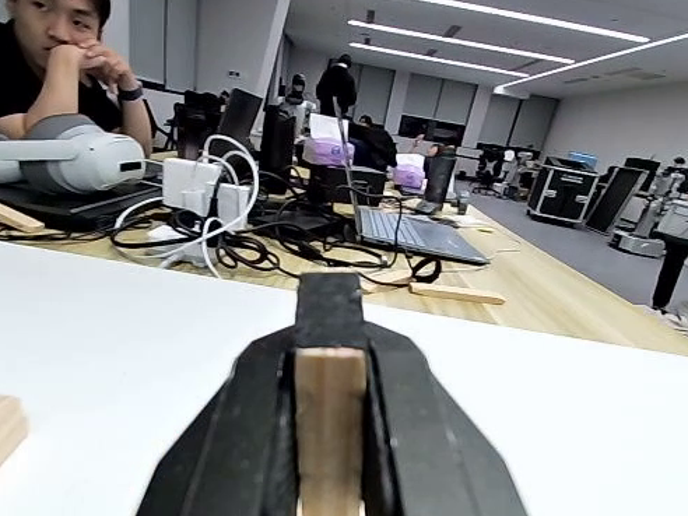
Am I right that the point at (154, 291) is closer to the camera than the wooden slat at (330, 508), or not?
nope
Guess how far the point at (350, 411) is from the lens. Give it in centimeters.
About 7 centimeters from the camera.
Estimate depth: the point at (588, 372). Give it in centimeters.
Roughly 40 centimeters.
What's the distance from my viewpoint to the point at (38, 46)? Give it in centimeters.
Roughly 98 centimeters.
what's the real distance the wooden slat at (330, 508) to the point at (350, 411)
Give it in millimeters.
About 24 millimeters apart.
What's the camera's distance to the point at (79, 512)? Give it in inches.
The camera is 7 inches from the point at (79, 512).
